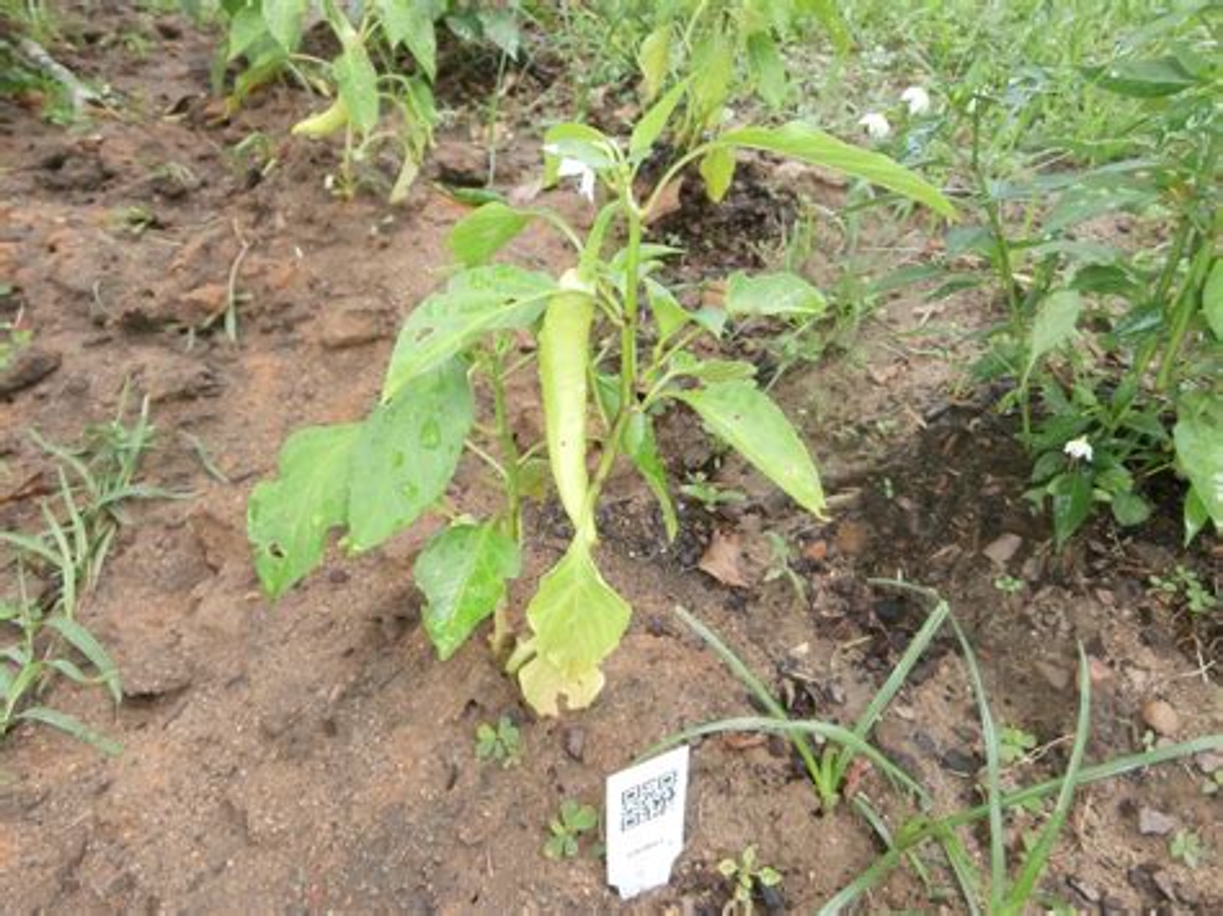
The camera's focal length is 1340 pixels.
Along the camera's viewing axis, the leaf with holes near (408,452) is 65.7 cm out.
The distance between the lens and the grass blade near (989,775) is 75.0 cm.
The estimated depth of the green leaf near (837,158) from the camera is 61.5 cm.
